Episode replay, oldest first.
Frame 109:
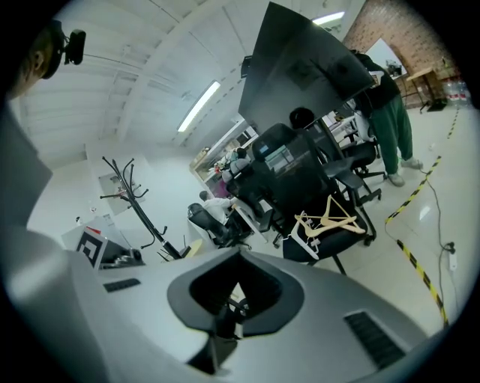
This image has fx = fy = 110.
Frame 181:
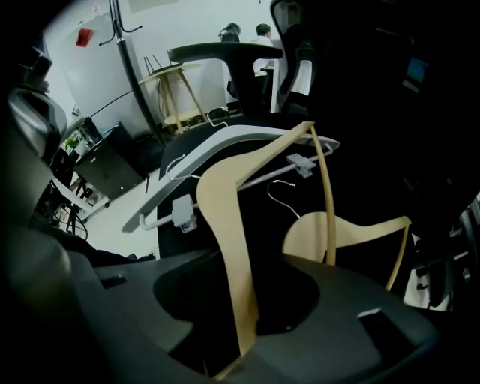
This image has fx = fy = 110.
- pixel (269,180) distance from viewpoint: 0.16 metres.
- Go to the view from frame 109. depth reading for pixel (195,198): 2.32 metres.
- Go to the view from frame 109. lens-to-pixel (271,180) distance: 0.93 metres.
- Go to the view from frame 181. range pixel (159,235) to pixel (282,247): 0.16 metres.
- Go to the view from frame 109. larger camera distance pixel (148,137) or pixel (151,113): Pixel (148,137).
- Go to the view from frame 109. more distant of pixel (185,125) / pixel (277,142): Pixel (185,125).
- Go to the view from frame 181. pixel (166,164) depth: 0.20 metres.
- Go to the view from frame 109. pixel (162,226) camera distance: 1.37 metres.
